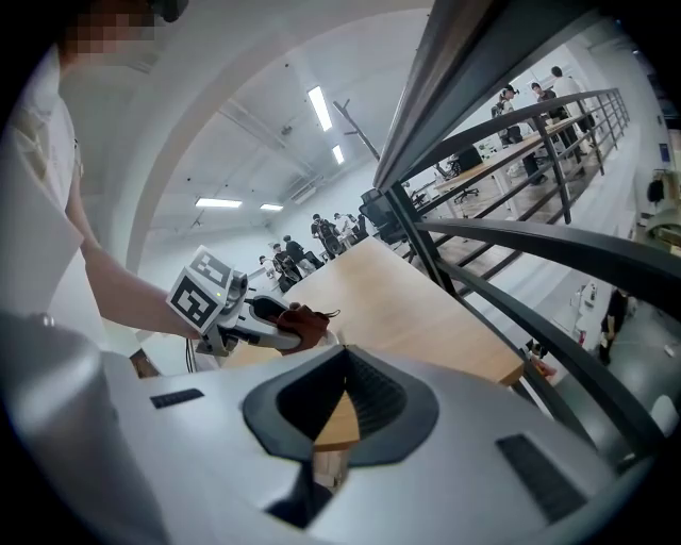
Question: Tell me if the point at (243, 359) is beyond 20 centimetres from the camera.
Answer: yes

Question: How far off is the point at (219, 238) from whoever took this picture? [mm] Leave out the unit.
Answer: 3610

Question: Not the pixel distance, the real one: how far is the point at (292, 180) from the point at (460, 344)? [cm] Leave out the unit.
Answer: 588.6

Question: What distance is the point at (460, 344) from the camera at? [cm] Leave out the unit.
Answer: 14.9

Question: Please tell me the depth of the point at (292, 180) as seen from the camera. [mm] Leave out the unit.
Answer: 4851

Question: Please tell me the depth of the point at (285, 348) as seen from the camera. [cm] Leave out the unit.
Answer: 22.2

